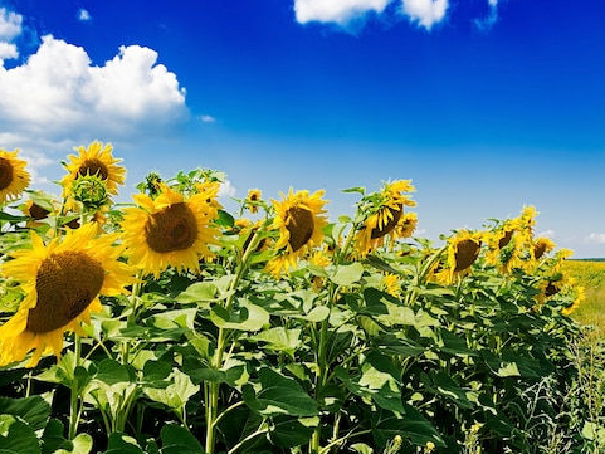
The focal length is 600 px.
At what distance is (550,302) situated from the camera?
19.5 feet

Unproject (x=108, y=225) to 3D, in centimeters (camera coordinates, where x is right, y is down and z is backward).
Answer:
(-89, -1, -281)

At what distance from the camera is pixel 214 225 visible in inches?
79.7

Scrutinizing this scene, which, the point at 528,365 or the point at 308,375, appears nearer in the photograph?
the point at 308,375

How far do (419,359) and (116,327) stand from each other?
1.78 meters

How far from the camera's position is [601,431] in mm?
3231

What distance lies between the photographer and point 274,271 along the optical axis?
2.36m

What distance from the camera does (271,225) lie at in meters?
2.06

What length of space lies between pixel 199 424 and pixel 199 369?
520 millimetres

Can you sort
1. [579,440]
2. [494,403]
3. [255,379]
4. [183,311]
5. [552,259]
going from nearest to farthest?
1. [183,311]
2. [255,379]
3. [494,403]
4. [579,440]
5. [552,259]

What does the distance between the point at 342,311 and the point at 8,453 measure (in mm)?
1224

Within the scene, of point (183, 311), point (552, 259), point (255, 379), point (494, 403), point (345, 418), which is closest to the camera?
point (183, 311)

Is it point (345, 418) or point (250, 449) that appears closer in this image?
point (250, 449)

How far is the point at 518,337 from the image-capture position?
3963 mm

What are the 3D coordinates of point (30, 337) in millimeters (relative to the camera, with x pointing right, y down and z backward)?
(-635, 259, -1428)

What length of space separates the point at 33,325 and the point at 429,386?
1.63 m

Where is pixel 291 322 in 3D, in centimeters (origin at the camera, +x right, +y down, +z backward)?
(-5, 39, -247)

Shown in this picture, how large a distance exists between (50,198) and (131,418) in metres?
0.90

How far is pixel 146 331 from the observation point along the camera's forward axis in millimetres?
1597

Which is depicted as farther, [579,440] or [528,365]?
[579,440]

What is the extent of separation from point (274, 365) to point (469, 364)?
1.34 meters

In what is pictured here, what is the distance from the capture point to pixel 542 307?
4942 millimetres

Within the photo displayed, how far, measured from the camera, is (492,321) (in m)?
3.39
